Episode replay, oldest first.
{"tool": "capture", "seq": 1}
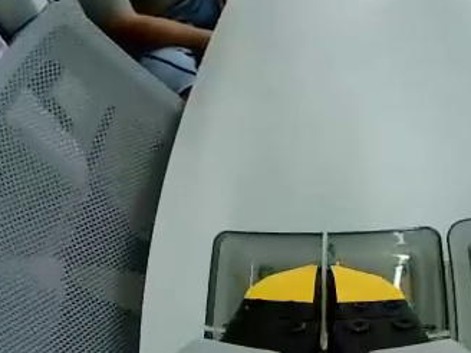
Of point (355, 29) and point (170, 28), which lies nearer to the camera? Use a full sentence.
In this photo, of point (355, 29) and point (170, 28), the one closer to the camera is point (355, 29).

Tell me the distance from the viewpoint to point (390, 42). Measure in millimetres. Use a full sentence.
The camera sees point (390, 42) at a depth of 242 mm.

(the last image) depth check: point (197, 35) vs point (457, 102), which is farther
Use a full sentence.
As for point (197, 35) and point (457, 102), the farther away is point (197, 35).

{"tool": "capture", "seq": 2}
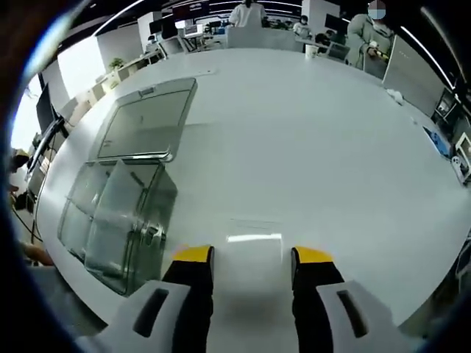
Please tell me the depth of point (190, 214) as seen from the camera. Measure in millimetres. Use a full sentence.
Relative to the camera, point (190, 214) sits at a depth of 140 mm.

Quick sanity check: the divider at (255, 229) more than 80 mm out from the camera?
Yes

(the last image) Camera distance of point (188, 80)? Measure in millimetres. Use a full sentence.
Point (188, 80) appears at a camera distance of 162 mm.

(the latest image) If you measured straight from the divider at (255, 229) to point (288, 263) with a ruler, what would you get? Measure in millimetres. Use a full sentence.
The vector from the divider at (255, 229) to point (288, 263) has a length of 42 mm.

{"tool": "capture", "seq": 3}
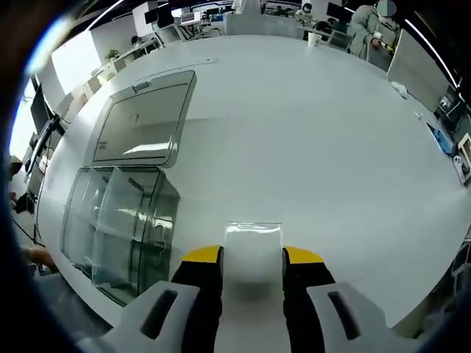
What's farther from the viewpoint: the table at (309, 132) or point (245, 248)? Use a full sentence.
Of the table at (309, 132) and point (245, 248), the more remote from the camera is the table at (309, 132).

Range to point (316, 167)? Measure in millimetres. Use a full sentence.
The distance from the camera to point (316, 167) is 162 mm.

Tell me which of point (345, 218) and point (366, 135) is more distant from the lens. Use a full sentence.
Of point (345, 218) and point (366, 135), the one with the larger depth is point (366, 135).

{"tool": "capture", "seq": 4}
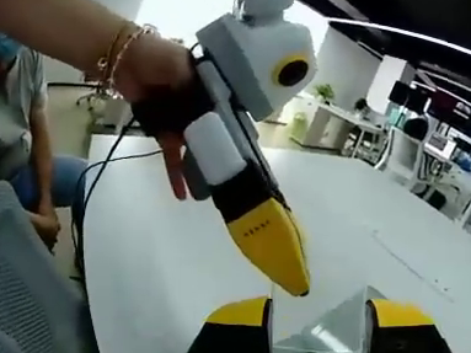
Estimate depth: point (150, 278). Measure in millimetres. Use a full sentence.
The estimated depth of point (150, 278) from the camera is 306 mm.

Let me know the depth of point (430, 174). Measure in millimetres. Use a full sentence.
The picture puts point (430, 174) at a depth of 2167 mm.

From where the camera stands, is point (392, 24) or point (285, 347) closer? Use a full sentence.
Between point (392, 24) and point (285, 347), the one more in the foreground is point (285, 347).

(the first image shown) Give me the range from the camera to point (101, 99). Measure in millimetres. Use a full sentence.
Point (101, 99) lies at roughly 246 mm from the camera.

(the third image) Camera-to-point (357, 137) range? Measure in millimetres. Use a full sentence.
The distance from the camera to point (357, 137) comes out to 188 mm.

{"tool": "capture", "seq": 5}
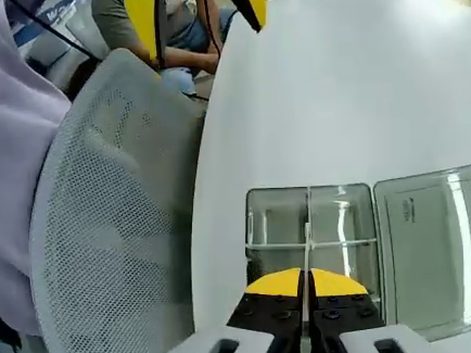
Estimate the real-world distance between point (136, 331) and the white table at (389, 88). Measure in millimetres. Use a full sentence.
The straight-line distance between point (136, 331) and the white table at (389, 88) is 460 mm.

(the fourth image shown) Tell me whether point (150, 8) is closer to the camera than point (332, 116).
Yes

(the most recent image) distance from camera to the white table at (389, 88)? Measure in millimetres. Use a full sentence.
The white table at (389, 88) appears at a camera distance of 263 mm.

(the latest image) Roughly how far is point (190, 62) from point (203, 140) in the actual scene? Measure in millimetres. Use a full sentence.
Taking depth into account, point (190, 62) and point (203, 140) are 594 mm apart.

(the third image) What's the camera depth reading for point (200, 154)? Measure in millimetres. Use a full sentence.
Seen from the camera, point (200, 154) lies at a depth of 173 mm.

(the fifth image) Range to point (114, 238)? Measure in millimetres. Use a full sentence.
From the lens, point (114, 238) is about 228 mm away.

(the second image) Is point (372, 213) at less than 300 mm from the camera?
Yes

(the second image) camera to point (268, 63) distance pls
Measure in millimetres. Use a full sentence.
Seen from the camera, point (268, 63) lies at a depth of 455 mm.

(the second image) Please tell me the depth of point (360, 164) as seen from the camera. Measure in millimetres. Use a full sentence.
The distance from the camera to point (360, 164) is 173 mm.

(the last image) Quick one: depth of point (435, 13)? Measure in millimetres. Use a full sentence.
The picture puts point (435, 13) at a depth of 305 mm.

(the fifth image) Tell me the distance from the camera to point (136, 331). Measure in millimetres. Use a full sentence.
From the lens, point (136, 331) is about 194 mm away.

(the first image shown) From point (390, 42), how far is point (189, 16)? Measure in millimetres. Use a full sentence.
From point (390, 42) to point (189, 16) it is 780 mm.

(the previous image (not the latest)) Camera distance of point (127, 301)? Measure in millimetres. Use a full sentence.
Point (127, 301) lies at roughly 264 mm from the camera.

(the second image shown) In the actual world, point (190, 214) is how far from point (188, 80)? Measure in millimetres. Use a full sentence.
The 3D distance between point (190, 214) and point (188, 80) comes to 164 mm.

